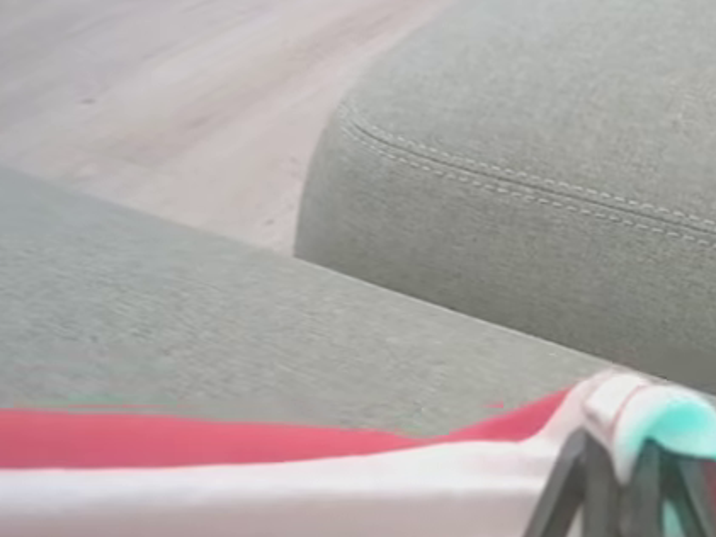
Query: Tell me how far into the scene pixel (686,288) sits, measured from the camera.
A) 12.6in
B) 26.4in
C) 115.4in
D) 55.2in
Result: A) 12.6in
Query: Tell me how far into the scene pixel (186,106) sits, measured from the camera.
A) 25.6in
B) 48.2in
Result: B) 48.2in
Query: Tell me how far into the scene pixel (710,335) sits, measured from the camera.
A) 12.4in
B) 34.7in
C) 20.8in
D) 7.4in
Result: A) 12.4in
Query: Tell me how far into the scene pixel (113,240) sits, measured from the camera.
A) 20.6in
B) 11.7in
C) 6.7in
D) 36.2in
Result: B) 11.7in
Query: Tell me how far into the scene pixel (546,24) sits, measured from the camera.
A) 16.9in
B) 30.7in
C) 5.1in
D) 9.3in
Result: A) 16.9in
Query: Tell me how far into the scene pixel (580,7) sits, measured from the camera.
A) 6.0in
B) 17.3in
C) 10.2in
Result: B) 17.3in
